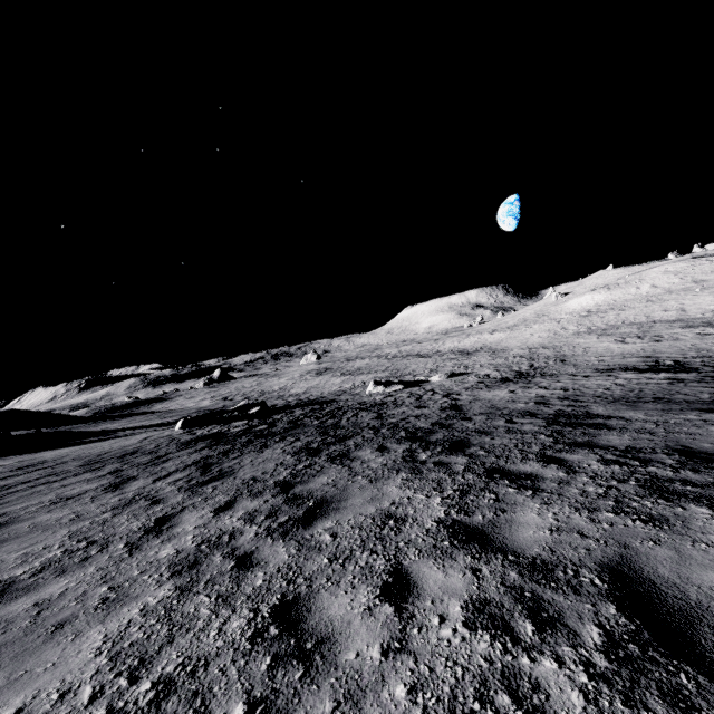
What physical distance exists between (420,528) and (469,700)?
2.31 m

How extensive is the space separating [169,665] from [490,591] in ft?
8.78

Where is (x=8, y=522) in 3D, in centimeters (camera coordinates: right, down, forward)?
(-721, 343, 738)

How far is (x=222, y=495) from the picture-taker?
7090 mm

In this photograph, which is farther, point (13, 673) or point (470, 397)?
point (470, 397)

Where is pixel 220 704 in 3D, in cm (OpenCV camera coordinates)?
(-92, 233, 240)

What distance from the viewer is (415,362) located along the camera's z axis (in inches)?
2318

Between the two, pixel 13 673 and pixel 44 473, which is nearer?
pixel 13 673

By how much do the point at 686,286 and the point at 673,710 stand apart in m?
69.2

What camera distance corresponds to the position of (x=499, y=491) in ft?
16.9

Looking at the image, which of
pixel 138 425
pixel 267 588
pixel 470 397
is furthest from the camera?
pixel 138 425

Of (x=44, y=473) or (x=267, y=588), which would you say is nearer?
(x=267, y=588)

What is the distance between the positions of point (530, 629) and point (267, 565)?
9.26ft

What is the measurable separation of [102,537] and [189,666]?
13.7 feet

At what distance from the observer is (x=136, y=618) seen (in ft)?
11.5

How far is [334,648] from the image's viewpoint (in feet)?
8.97

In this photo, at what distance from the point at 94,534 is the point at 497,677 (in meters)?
6.51

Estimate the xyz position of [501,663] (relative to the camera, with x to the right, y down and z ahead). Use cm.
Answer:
(95, 202, 236)

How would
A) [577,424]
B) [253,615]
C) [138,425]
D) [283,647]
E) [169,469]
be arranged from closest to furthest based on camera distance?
[283,647]
[253,615]
[577,424]
[169,469]
[138,425]

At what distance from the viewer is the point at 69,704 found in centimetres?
259

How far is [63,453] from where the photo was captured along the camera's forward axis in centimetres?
1752

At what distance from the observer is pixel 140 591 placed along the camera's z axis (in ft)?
13.1

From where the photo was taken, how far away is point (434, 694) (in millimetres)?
2227
